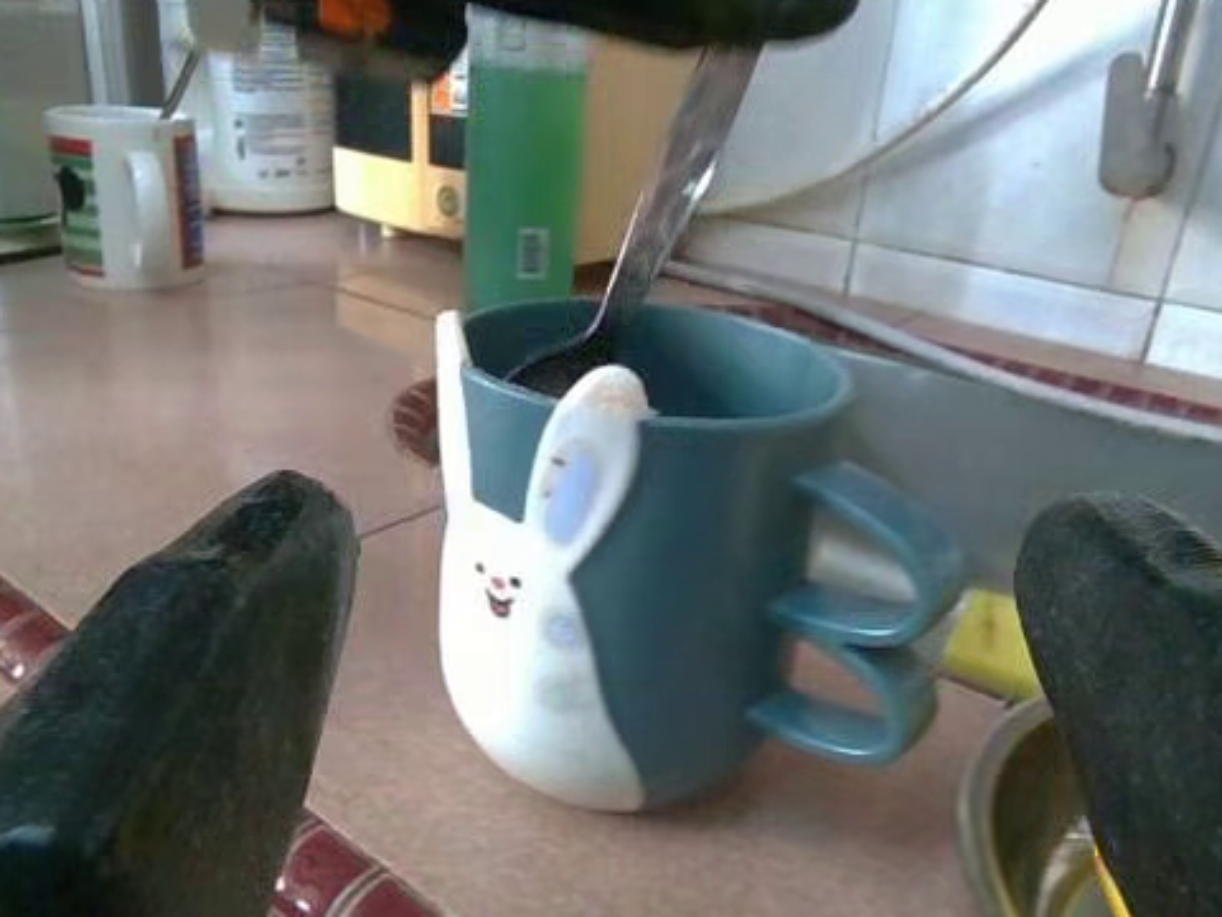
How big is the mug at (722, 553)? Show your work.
Real size ≈ 9.6 cm
Edges: (442, 556), (958, 551)
Size in pixels = √((958 - 442)² + (556 - 551)²) = 516 px
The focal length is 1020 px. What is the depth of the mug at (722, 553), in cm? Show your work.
Distance from the camera = focal length × real size / size in pixels = 1020 × 9.6 / 516 = 19.0 cm
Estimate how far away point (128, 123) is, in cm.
54.3
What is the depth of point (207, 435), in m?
0.390
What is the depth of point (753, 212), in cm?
72.2
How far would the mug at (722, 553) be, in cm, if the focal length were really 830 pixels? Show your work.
Distance from the camera = focal length × real size / size in pixels = 830 × 9.6 / 516 = 15.4 cm
